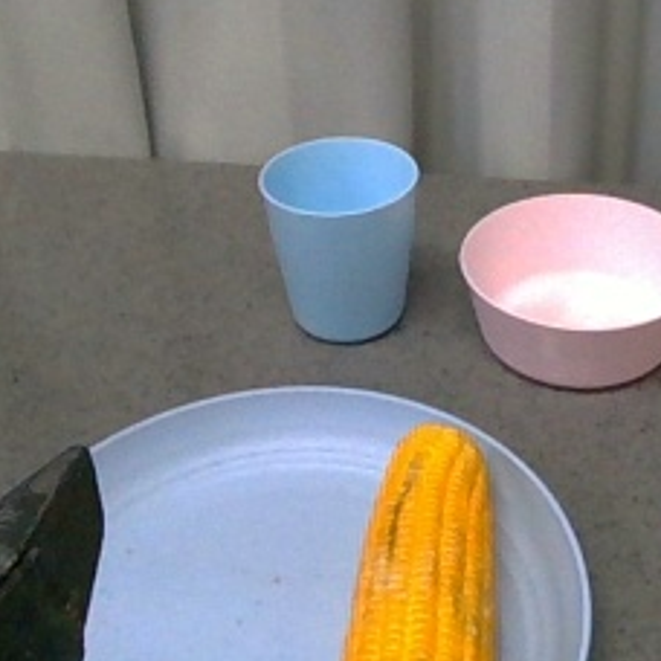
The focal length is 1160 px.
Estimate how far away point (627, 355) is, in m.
0.53
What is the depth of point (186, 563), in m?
0.45
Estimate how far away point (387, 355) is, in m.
0.57
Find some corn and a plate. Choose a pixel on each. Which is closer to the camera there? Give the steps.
Corn: at (421, 627), depth ≈ 36.7 cm
Plate: at (210, 584), depth ≈ 43.6 cm
Comparison: 36.7 < 43.6
Closer: corn
